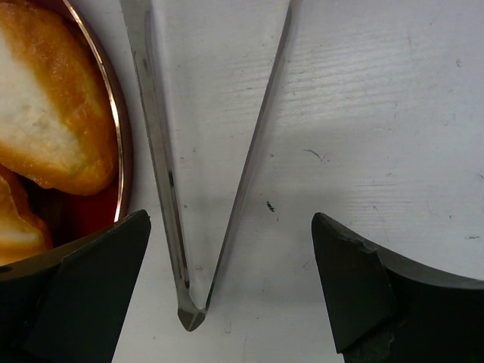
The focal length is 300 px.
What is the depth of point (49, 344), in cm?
7.5
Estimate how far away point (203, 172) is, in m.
0.21
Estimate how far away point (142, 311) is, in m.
0.25
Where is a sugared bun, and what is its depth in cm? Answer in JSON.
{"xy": [57, 131], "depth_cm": 17.1}
